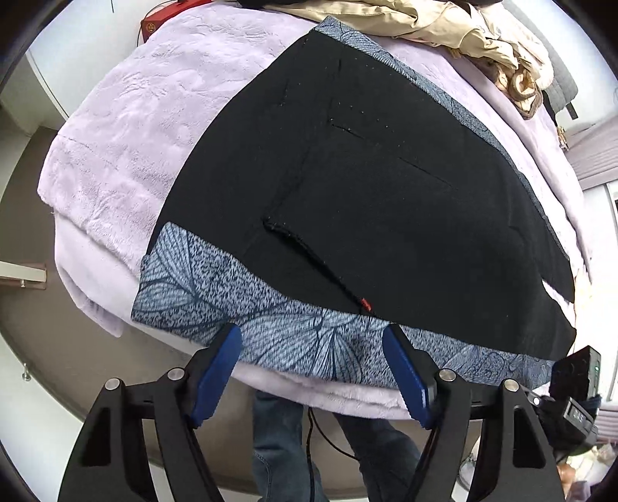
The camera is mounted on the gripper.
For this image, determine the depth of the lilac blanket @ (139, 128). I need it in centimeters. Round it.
12 centimeters.
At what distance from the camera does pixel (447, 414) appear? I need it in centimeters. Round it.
5 centimeters.
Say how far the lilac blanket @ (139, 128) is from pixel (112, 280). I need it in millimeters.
112 millimeters.
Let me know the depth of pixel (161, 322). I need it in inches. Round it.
4 inches.
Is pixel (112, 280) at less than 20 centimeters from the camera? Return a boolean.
True
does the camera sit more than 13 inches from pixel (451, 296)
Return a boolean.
False
